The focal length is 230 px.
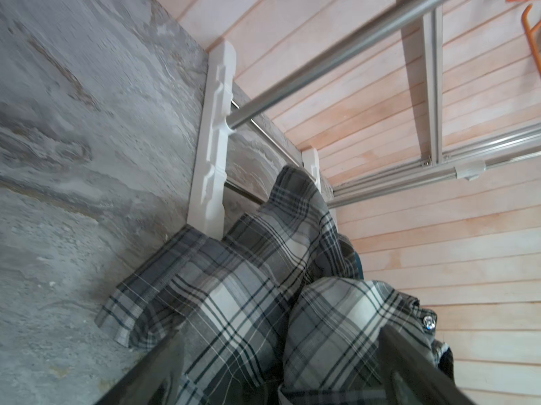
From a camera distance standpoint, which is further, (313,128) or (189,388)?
(313,128)

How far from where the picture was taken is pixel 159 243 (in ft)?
0.931

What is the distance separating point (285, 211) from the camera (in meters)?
0.297

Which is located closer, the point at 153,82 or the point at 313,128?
the point at 153,82

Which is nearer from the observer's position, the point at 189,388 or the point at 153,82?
the point at 189,388

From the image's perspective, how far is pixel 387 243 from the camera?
0.779m

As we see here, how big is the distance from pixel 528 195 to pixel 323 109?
62.3 centimetres

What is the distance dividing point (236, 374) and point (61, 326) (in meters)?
0.154

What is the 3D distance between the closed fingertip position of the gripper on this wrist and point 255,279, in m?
0.121

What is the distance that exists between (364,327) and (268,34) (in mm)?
474

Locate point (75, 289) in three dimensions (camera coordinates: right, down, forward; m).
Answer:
(-0.176, 0.074, 0.213)

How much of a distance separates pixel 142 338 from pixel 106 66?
291mm

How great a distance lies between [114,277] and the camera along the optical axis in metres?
0.238

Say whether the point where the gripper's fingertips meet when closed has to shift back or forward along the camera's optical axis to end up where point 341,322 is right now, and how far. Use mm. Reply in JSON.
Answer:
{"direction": "forward", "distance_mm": 89}

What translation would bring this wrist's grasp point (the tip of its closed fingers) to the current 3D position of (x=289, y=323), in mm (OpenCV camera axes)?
(13, 52, 113)

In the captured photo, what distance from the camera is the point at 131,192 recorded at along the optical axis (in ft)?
0.893

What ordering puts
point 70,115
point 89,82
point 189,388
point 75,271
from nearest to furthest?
1. point 189,388
2. point 75,271
3. point 70,115
4. point 89,82

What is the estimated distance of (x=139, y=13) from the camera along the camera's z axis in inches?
13.57

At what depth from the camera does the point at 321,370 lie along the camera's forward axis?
0.169 meters

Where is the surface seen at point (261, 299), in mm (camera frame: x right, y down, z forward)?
(-7, 84, 208)

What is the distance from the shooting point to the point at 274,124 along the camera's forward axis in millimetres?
615

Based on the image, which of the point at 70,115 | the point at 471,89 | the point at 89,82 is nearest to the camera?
the point at 70,115

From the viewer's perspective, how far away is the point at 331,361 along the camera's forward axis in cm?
17.0

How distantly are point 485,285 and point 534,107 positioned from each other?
46.9 centimetres

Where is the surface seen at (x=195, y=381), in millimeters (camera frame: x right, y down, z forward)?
(-53, 122, 165)

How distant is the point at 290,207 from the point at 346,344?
0.531 ft

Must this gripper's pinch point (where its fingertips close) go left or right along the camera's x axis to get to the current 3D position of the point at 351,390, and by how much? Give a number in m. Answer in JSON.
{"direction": "right", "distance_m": 0.053}
